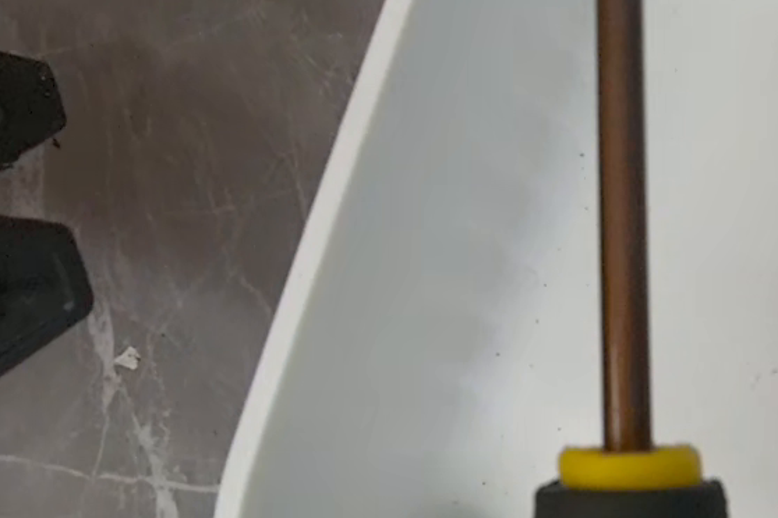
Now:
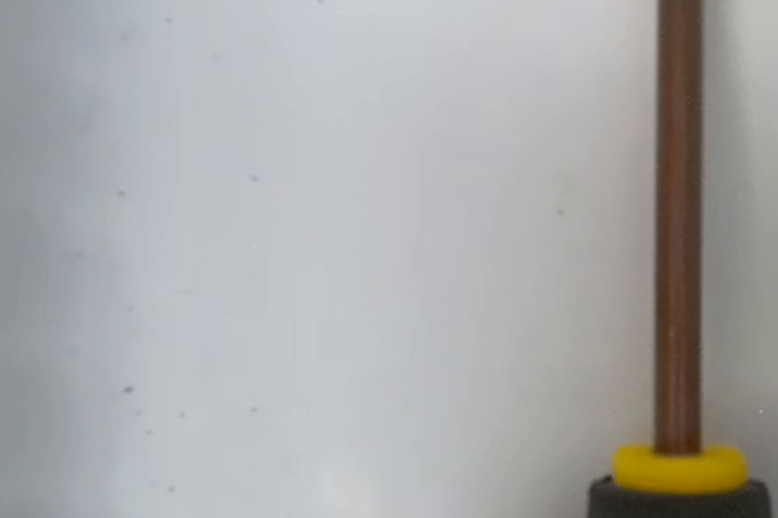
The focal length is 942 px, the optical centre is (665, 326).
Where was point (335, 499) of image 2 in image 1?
[669, 231]
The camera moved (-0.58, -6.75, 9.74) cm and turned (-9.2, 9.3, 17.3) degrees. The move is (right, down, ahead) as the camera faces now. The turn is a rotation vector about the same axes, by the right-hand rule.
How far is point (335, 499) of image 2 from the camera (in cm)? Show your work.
Match in image 1: (669, 231)
Lens distortion: small, but non-square pixels can throw off triangulation
Depth by eye ≈ 11.1 cm
